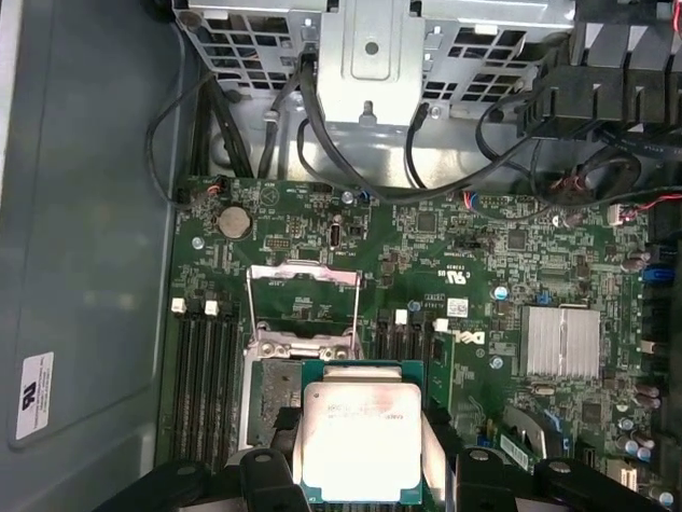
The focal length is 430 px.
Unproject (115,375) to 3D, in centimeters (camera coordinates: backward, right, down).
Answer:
(-22.0, -11.7, 6.2)

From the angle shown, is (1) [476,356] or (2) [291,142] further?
(2) [291,142]

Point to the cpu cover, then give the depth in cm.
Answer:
(304,273), 27.8 cm

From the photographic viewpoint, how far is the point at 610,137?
0.21 metres

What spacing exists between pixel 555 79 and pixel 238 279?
0.682 feet

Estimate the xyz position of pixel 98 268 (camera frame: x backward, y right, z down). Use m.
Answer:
(-0.199, -0.114, 0.006)

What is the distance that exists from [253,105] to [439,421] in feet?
0.81

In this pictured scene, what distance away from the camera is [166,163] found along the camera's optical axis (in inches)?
10.39

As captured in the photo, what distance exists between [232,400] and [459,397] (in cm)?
14.3

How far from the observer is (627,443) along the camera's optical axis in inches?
10.21

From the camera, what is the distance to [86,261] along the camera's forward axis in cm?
18.9

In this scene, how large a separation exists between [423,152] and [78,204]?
208 mm

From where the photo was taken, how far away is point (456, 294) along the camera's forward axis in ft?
0.89

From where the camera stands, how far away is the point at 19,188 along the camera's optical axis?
0.473 feet

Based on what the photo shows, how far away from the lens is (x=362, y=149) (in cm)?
29.3

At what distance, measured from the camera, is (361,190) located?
10.79 inches

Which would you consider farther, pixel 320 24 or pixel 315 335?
pixel 315 335

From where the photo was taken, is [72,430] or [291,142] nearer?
[72,430]
